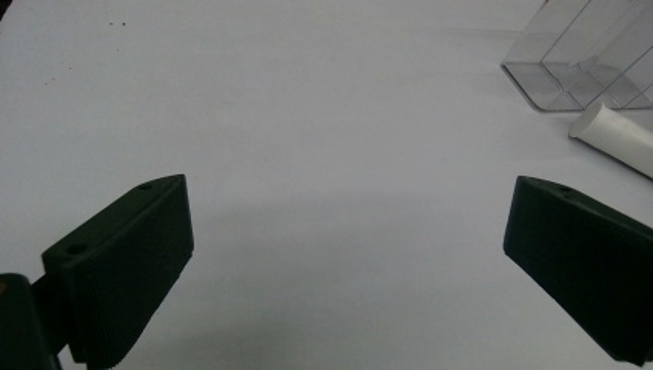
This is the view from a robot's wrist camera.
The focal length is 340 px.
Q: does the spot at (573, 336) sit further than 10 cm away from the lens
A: Yes
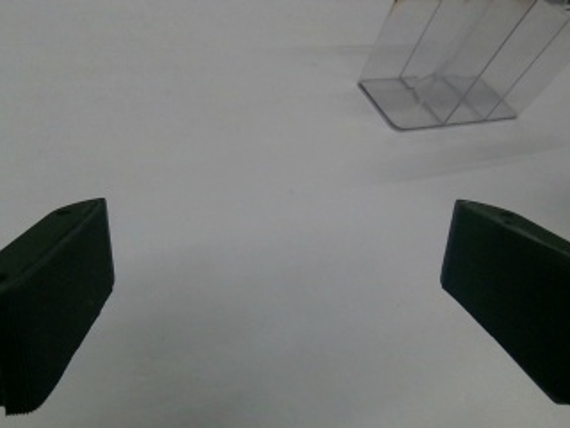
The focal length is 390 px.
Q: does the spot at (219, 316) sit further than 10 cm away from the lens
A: Yes
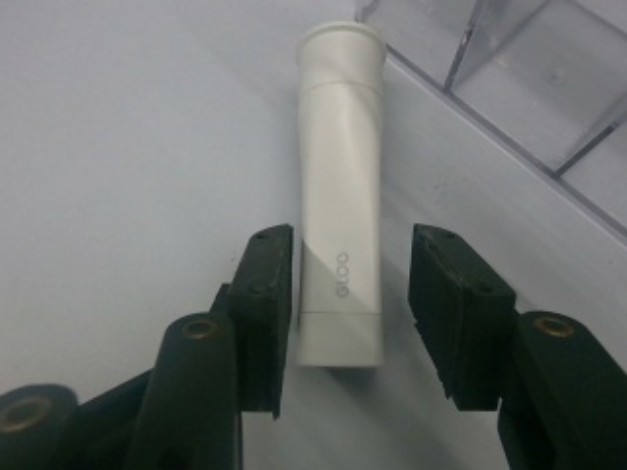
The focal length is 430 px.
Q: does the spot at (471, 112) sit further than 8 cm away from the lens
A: Yes
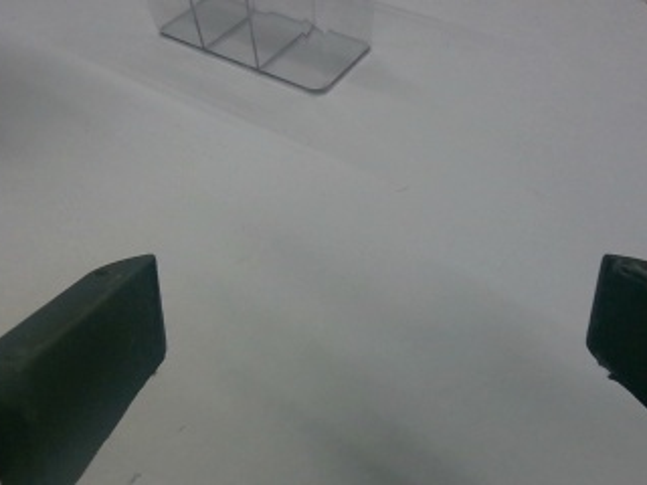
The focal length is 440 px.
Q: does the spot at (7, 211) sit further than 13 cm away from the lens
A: Yes
